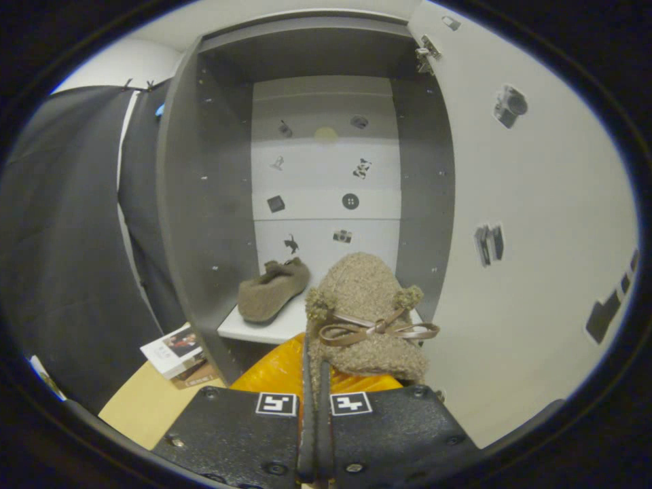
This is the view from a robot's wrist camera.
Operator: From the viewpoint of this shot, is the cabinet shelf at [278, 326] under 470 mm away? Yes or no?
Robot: yes
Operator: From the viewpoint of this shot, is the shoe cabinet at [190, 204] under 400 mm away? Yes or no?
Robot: yes
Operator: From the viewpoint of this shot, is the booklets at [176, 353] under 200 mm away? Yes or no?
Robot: no
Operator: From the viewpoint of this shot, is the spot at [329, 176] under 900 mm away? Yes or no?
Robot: yes
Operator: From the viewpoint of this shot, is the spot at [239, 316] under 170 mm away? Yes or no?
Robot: no
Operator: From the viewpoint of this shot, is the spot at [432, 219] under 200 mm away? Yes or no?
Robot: no
